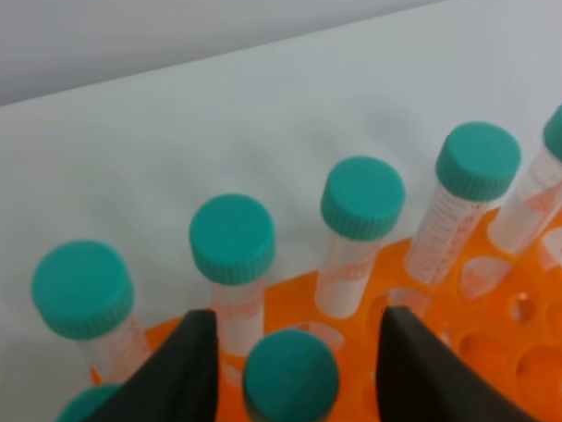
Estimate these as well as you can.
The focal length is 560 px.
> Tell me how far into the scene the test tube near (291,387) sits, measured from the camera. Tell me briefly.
The test tube near (291,387) sits 10.5 centimetres from the camera.
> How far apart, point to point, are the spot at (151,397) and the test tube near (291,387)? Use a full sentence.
A string stretched from the spot at (151,397) to the test tube near (291,387) would measure 3.0 centimetres.
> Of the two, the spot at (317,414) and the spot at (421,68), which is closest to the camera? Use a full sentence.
Between the spot at (317,414) and the spot at (421,68), the one more in the foreground is the spot at (317,414).
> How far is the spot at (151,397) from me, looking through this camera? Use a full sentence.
The spot at (151,397) lies at roughly 8.6 centimetres from the camera.
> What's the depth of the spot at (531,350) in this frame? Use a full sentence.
Looking through the camera, the spot at (531,350) is about 19.0 centimetres away.
